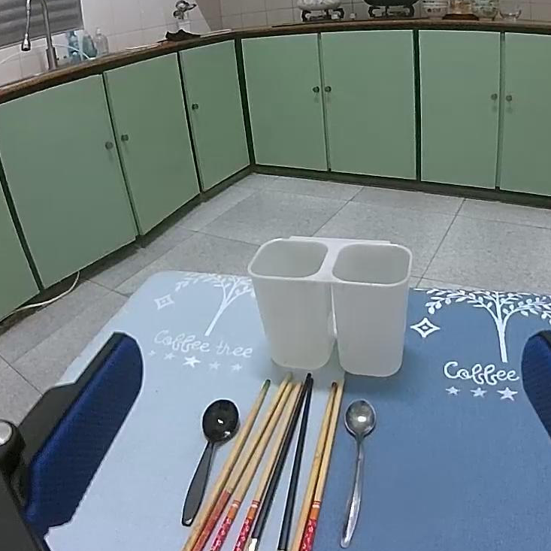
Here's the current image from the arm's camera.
How wide does the white two-compartment holder at (x=325, y=293) measure? Give it in centimeters. Tell me briefly.
Answer: Best guess: 14.1 cm.
I'd like to know the distance between the black spoon at (x=220, y=419) and the metal spoon at (x=358, y=419). Give it in centimeters. Tell me briefly.
Answer: 13.0 cm
